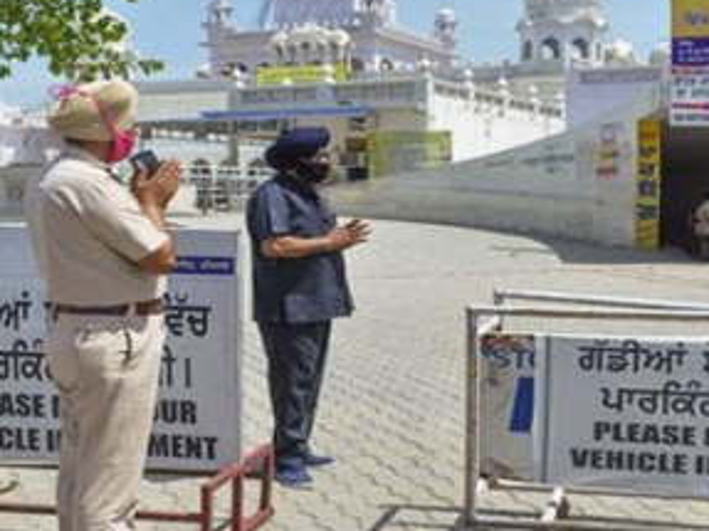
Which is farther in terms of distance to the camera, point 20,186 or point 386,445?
point 20,186

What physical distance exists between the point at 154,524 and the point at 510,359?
175 centimetres

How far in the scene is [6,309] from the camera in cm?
498

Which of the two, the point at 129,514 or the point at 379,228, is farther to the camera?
the point at 379,228

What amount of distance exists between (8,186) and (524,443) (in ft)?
78.6

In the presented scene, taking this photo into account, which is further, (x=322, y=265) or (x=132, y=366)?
(x=322, y=265)

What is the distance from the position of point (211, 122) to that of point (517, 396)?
1497 inches

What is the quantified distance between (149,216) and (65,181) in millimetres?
289

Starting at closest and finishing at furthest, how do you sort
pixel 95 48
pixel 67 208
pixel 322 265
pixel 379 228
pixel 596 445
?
pixel 67 208 → pixel 596 445 → pixel 322 265 → pixel 95 48 → pixel 379 228

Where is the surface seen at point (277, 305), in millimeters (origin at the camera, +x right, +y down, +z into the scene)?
(-369, 192, 5569)

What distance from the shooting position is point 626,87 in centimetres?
3308

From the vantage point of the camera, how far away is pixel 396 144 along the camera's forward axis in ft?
106

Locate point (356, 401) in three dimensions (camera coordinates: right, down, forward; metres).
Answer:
(0.02, 0.92, 7.78)

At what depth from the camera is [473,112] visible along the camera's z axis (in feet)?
127

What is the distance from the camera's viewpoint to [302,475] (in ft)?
18.6

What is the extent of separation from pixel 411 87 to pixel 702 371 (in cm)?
3208

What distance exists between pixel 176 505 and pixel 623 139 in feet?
55.3

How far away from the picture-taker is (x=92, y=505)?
3771mm

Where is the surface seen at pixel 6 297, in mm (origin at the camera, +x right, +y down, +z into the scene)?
(-1495, 139, 4978)

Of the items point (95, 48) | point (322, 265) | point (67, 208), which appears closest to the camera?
point (67, 208)

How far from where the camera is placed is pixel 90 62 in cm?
1988

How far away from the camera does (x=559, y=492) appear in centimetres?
481

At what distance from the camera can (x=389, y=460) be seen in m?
6.16
